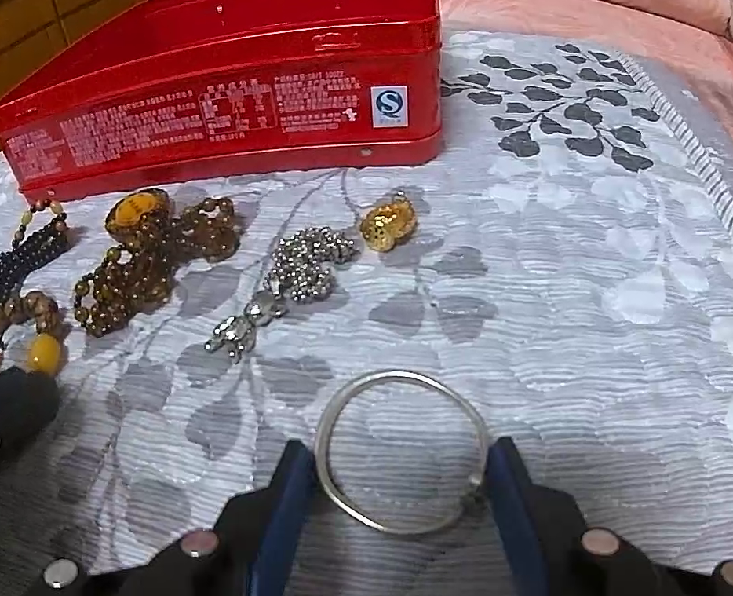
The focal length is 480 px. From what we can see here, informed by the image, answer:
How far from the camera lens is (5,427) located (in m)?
0.11

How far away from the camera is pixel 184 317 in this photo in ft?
0.53

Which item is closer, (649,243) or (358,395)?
(358,395)

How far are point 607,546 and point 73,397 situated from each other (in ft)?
0.54

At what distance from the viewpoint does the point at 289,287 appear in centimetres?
16.8

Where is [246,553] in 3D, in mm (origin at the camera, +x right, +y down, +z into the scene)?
(-22, 45, 75)

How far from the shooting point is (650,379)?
0.13m

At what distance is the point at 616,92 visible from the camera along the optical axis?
0.883 feet

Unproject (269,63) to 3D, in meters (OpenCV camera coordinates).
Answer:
(-0.041, -0.097, 0.179)

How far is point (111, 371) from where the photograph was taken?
0.15m

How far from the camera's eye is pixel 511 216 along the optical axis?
18.4cm

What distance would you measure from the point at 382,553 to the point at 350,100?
0.554ft

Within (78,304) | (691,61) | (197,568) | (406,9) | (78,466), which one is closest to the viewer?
(197,568)

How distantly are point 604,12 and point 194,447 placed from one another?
0.85 meters

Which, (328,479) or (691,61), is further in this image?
(691,61)

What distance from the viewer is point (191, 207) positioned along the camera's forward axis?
18.8 cm

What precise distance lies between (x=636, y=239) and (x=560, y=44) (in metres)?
0.25
